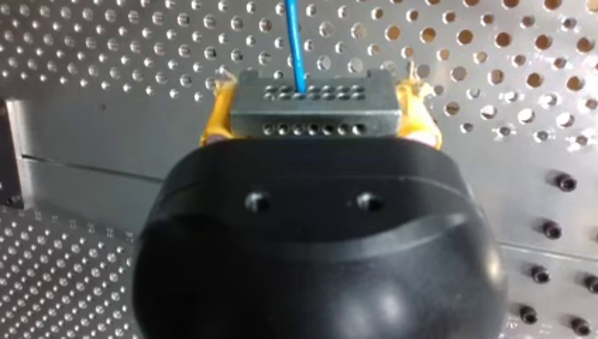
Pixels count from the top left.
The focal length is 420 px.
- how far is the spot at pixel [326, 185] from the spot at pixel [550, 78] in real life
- 210 mm
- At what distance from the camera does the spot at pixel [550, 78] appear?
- 232 mm
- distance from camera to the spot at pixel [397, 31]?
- 250 mm
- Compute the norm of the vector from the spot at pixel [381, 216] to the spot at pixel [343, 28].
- 209 mm
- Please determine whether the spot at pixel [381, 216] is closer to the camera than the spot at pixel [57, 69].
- yes
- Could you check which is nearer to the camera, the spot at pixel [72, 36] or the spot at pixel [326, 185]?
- the spot at pixel [326, 185]
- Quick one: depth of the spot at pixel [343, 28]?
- 258 mm
